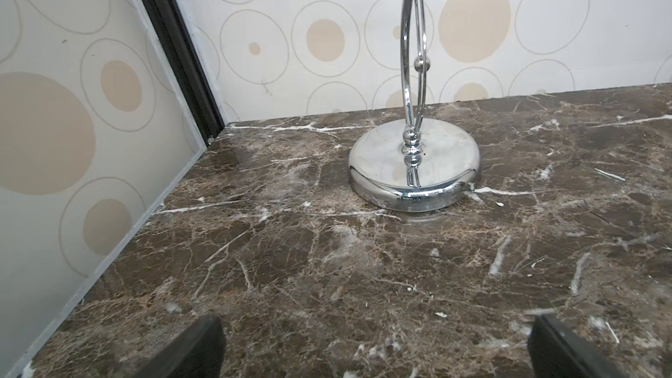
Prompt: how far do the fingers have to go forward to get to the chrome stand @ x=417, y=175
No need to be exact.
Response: 0.20 metres

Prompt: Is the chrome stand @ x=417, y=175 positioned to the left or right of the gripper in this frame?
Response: right

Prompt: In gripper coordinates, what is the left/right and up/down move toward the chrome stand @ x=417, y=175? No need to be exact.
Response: 0.04 metres right, 0.06 metres down

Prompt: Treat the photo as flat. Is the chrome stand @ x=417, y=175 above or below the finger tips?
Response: above

